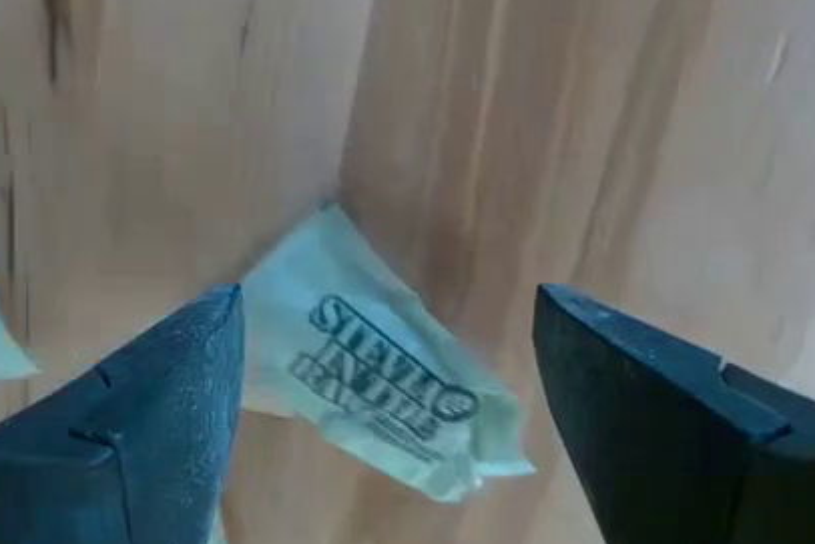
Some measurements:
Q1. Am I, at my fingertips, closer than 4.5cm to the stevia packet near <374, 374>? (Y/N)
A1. Y.

